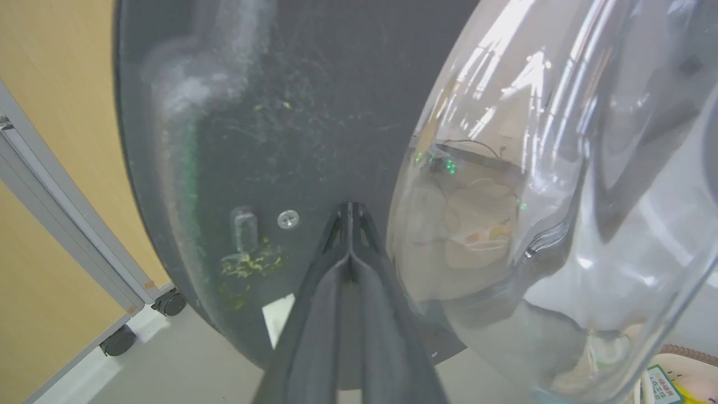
Tell me by how much the spot at pixel column 192, row 330 is farther from the camera than the spot at pixel column 74, row 299. Give it in metres.
About 0.168 m
Work out how far the spot at pixel column 140, row 284 is from the camera's viewpoint. Give it in metres.
About 0.558 m
What's the distance from my viewpoint to the spot at pixel column 86, row 251, in metres?
About 0.451 m
Which lies at the greater depth: the spot at pixel column 179, row 341 or the spot at pixel column 74, row 267?
The spot at pixel column 179, row 341
Give the depth of the spot at pixel column 117, row 336 relative to the camera. Give it in metres.
About 0.563 m
